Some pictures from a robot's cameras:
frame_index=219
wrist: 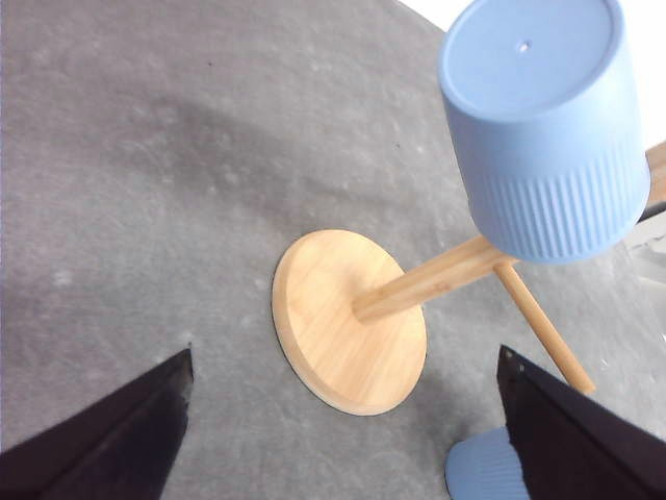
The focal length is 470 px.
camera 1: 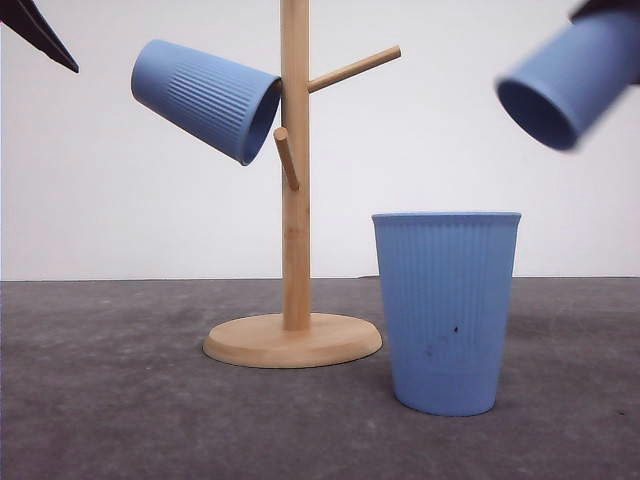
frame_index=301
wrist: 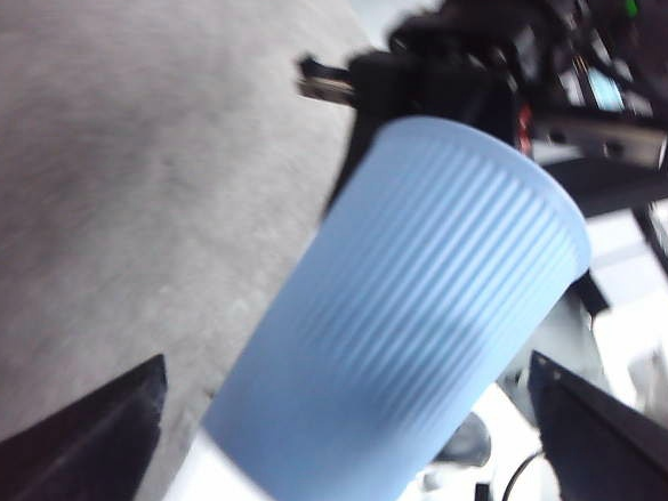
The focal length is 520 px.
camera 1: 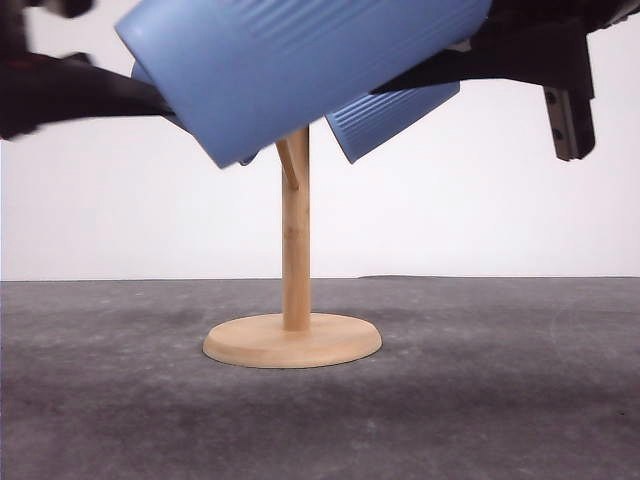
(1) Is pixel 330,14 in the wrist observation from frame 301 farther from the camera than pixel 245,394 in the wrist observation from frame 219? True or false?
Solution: True.
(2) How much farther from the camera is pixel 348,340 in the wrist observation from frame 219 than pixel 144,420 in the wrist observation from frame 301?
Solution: 25.7 cm.
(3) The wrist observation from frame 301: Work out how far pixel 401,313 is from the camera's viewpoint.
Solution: 12.5 cm.
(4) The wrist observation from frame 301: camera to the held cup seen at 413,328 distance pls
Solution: 12.5 cm.
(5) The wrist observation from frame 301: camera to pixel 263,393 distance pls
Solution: 13.1 cm.
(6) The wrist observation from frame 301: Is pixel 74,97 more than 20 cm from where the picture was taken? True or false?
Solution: True.
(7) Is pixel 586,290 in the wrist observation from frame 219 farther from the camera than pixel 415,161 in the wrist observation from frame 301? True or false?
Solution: True.
